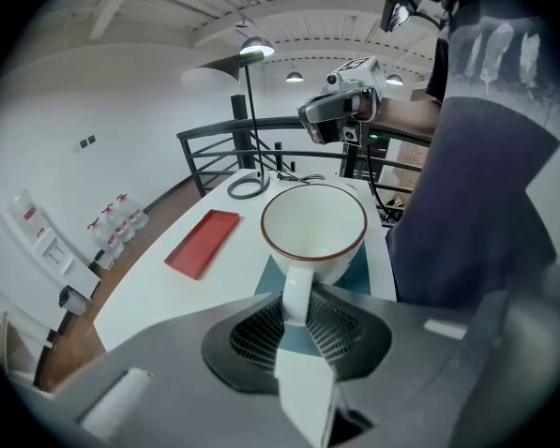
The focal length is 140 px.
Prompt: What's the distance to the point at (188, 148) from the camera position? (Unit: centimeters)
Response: 108.5 centimeters.

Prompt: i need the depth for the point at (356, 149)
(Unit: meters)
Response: 0.736 meters.

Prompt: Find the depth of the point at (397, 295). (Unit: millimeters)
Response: 204 millimeters.

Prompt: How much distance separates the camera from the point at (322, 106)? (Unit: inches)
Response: 5.7 inches.

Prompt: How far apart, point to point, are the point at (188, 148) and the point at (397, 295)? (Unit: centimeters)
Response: 160.8 centimeters.

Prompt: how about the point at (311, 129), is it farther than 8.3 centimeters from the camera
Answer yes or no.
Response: Yes.

